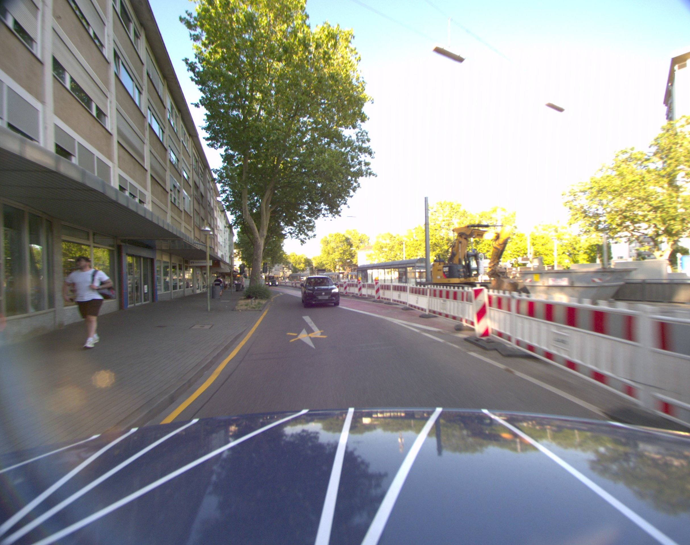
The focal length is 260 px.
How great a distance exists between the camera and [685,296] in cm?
918

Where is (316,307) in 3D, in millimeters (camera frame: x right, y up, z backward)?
(-1488, -1935, -14012)

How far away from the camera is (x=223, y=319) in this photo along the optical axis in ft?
34.9

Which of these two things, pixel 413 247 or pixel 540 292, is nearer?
pixel 540 292

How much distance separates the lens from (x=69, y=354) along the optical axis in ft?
18.3

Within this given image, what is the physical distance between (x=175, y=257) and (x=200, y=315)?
10515 millimetres

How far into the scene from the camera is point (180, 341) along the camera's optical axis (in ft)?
22.4

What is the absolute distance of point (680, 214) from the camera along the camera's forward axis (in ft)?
85.1

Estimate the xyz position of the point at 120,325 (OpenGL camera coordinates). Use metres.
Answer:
(-7.37, -1.75, -8.69)

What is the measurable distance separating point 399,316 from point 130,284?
40.6ft

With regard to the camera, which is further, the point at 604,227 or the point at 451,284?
the point at 604,227

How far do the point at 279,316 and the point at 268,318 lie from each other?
0.51 metres

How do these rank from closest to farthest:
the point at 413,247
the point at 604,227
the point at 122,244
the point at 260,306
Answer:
the point at 122,244 → the point at 260,306 → the point at 604,227 → the point at 413,247

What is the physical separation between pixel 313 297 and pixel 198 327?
5.20m

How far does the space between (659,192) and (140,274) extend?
49359mm

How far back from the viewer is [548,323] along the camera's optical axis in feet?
11.8

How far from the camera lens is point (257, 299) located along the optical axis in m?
17.4

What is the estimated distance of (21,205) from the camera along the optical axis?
5593 mm

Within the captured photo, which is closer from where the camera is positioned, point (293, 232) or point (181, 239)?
point (181, 239)

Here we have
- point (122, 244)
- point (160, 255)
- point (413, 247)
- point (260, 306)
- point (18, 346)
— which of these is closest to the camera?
point (18, 346)

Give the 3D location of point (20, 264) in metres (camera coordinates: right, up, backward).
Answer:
(-7.26, 0.17, -6.03)

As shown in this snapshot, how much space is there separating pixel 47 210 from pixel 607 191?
1725 inches

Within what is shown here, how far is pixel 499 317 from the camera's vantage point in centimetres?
490
